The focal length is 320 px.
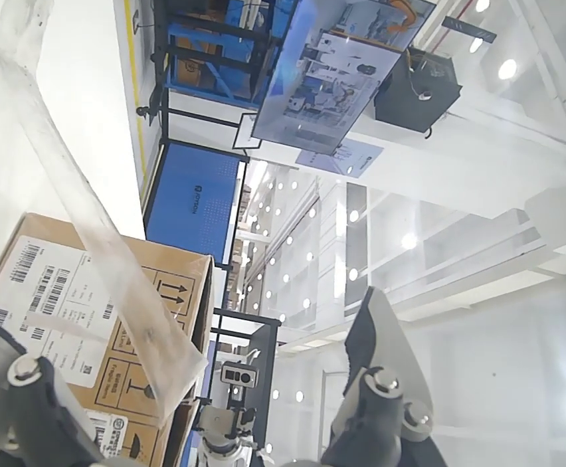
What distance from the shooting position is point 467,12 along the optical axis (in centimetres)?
473.6

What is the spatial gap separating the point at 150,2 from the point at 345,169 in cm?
270.2

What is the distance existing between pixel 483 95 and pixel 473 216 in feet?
5.296

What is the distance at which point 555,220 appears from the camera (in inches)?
163.05

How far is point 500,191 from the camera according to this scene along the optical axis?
4.366 m

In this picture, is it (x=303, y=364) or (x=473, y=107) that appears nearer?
(x=473, y=107)

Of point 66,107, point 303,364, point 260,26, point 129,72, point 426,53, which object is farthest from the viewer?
point 303,364

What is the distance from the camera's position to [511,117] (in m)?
4.142

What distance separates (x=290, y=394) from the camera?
241.64 inches

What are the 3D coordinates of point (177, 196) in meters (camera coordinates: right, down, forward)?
(-1.208, -0.446, 3.633)

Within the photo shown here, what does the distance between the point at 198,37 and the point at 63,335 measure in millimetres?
3139

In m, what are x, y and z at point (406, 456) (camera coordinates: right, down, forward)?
(0.032, 0.056, 0.080)

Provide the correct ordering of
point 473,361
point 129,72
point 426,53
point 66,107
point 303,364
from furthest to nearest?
point 303,364
point 473,361
point 426,53
point 129,72
point 66,107

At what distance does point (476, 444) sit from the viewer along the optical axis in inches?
164.83

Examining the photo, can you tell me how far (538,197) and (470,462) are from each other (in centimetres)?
335.8

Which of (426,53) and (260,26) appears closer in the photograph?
(260,26)

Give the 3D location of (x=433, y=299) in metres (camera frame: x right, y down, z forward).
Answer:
(2.116, 0.953, 4.915)

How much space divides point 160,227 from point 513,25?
15.616 feet

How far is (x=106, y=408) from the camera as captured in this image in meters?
0.182

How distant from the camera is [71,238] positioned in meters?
0.232

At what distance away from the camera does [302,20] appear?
230.0cm

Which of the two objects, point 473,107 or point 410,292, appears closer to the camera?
point 473,107

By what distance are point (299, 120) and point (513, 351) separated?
407.7cm
